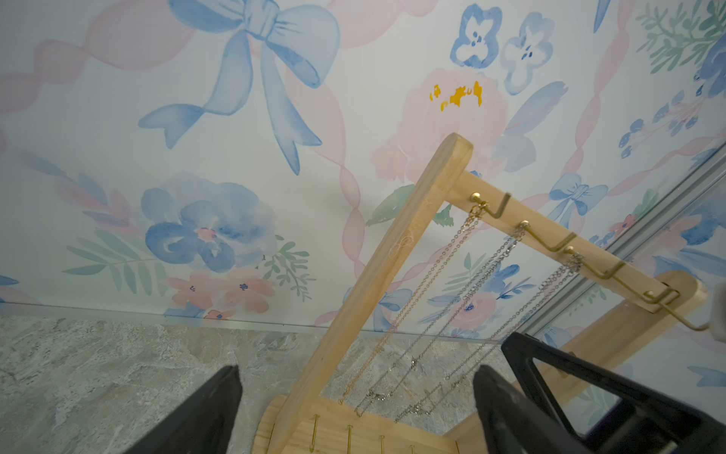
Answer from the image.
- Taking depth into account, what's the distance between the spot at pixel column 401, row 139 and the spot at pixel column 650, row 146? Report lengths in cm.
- Roughly 47 cm.
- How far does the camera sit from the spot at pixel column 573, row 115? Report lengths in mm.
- Around 366 mm.
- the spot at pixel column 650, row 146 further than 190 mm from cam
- yes
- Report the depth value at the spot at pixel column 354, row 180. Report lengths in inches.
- Roughly 13 in.
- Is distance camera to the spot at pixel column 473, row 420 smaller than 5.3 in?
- no
